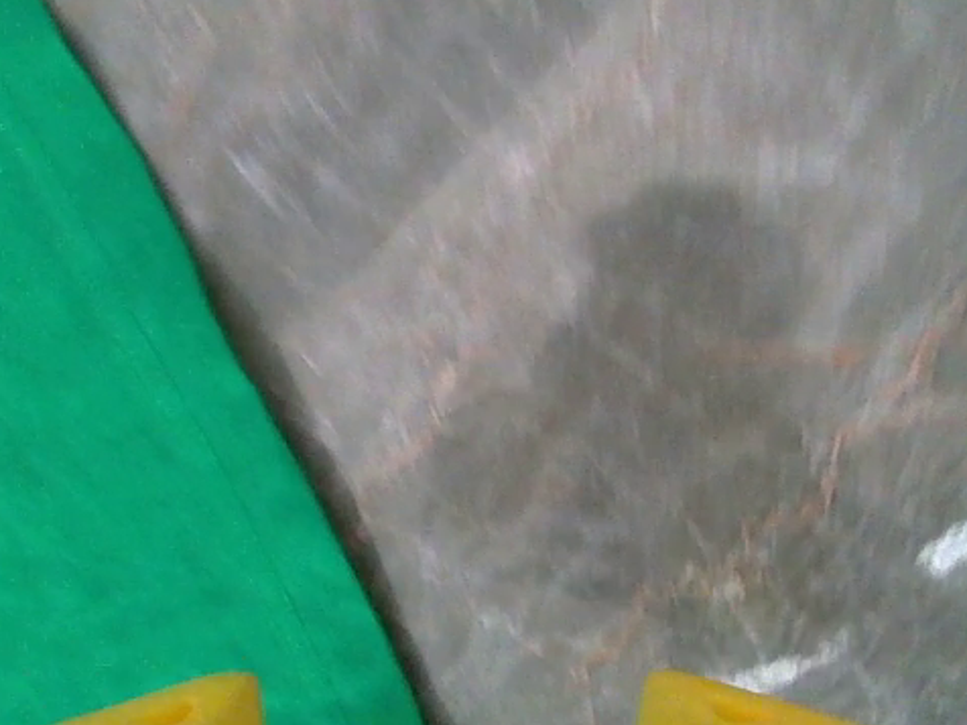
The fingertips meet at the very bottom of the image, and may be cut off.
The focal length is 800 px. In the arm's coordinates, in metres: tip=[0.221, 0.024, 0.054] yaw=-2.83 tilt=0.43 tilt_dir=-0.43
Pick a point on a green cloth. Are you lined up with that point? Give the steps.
Green cloth: pixel (55, 516)
Going straight down, the gripper lands at: (526, 582)
Gap right in the image ≈ -0.090 m
Gap up in the image ≈ 0.005 m
Image right, in the arm's axes = (cos(yaw), sin(yaw)) = (cos(-2.83), sin(-2.83)) = (-0.952, -0.307)
Image up, in the arm's axes = (-sin(yaw), cos(yaw)) = (0.307, -0.952)
Move = gap right × image right + gap up × image up = -0.090 × (-0.952, -0.307) + 0.005 × (0.307, -0.952) = (0.087, 0.023) m
New position = tip + move = (0.221, 0.024) + (0.087, 0.023) = (0.308, 0.047) m
Length of the move = √(0.087² + 0.023²) = 0.090 m
Lined up (within 0.02 m)? 0.090 ≥ 0.02, so no
